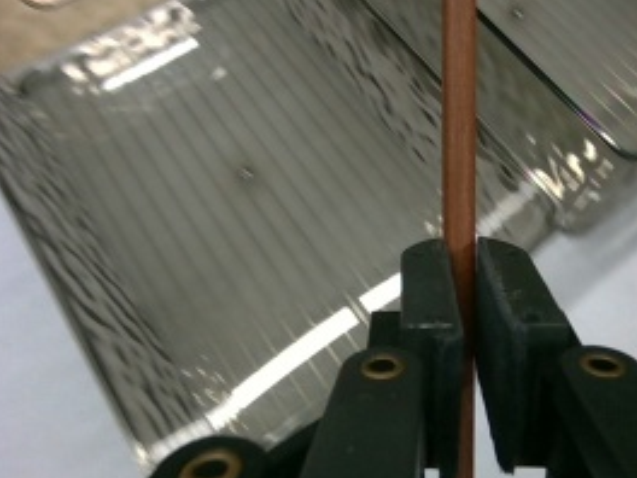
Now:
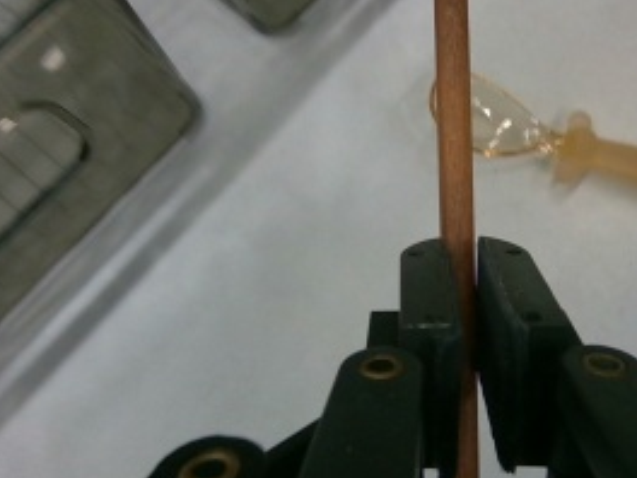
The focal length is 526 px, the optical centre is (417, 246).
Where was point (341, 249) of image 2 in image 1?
hidden
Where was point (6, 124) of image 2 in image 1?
hidden
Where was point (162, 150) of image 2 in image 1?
hidden
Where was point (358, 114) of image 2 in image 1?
[629, 312]
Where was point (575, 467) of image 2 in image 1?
on the gripper
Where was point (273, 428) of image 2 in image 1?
out of view
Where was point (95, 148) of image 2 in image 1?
hidden
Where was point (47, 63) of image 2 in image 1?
hidden
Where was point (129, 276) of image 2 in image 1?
hidden
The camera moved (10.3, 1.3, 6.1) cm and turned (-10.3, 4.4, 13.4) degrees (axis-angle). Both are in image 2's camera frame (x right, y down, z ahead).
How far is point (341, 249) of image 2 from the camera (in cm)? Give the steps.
Same point in image 1: hidden, so can't triangulate
Estimated depth: about 18.3 cm
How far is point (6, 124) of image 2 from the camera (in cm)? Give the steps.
Same point in image 1: hidden, so can't triangulate
Estimated depth: about 12.5 cm
